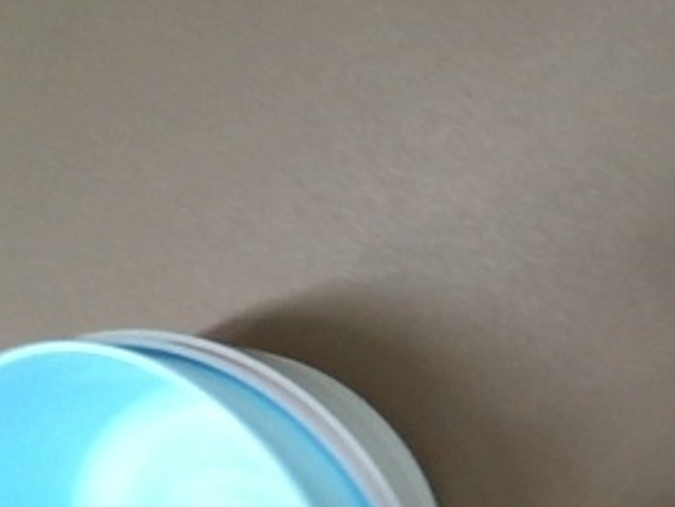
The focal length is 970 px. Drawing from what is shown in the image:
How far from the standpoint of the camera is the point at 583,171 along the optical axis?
0.203 metres

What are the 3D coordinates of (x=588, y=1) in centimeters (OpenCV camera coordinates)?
(5.2, -5.1, 20.2)

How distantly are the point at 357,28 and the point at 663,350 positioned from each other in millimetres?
97

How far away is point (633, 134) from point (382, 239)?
5.8 cm

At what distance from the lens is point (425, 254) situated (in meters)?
0.216

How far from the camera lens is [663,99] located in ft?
0.646

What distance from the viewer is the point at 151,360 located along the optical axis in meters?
0.167

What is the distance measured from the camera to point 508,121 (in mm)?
209

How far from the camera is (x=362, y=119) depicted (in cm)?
22.1

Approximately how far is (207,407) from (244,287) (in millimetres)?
36

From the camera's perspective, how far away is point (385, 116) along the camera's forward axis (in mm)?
219

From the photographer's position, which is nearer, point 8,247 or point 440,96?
point 440,96

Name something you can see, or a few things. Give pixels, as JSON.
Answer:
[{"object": "white bowl", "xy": [380, 453]}]

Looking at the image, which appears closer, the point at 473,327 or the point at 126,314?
the point at 473,327

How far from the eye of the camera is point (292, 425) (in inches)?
6.65

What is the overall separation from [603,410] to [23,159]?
15.7 centimetres

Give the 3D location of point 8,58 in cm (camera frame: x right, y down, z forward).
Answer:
(-8.3, -4.9, 25.6)

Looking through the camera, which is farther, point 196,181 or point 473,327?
point 196,181
